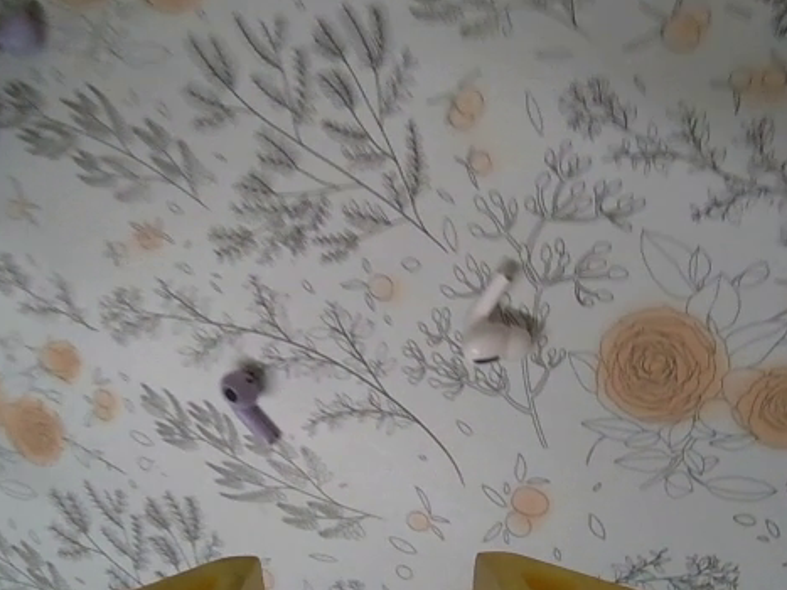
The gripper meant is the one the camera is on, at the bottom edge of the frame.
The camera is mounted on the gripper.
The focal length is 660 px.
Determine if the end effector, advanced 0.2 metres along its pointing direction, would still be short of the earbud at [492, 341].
No.
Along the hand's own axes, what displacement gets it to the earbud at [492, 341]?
Right 0.043 metres, down 0.023 metres, forward 0.126 metres.
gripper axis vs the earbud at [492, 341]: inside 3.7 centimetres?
No.
